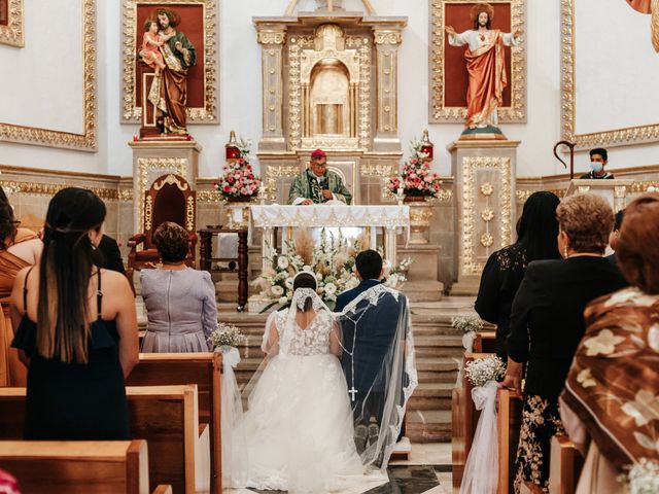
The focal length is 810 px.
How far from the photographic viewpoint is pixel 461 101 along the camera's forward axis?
1245 cm

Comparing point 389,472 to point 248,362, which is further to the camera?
point 248,362

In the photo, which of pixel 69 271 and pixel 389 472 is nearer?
pixel 69 271

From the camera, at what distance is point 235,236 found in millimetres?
11891

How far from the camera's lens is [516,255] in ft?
12.8

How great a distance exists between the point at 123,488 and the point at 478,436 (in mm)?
2028

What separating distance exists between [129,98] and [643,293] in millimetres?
11165

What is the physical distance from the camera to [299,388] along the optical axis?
525cm

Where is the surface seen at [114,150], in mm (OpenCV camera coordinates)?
(-3275, -1469, 12391)

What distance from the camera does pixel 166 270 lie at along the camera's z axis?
4.74 meters

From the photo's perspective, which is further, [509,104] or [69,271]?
[509,104]

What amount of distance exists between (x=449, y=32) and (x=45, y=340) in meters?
10.1

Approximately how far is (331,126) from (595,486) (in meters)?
10.4

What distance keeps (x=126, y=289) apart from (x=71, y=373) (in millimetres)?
337

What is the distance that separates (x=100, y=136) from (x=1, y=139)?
199cm

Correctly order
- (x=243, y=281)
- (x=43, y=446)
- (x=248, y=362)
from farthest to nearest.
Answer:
(x=243, y=281)
(x=248, y=362)
(x=43, y=446)

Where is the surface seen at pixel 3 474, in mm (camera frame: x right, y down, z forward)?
(-704, 493, 1754)

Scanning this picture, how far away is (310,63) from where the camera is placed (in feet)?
39.9

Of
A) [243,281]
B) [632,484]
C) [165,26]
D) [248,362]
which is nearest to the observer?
[632,484]

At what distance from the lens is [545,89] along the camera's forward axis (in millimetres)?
12477

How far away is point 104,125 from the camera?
1234 centimetres

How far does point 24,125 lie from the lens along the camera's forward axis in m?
10.9

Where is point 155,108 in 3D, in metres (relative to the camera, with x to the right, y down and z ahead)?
(-2.52, -2.01, 11.79)
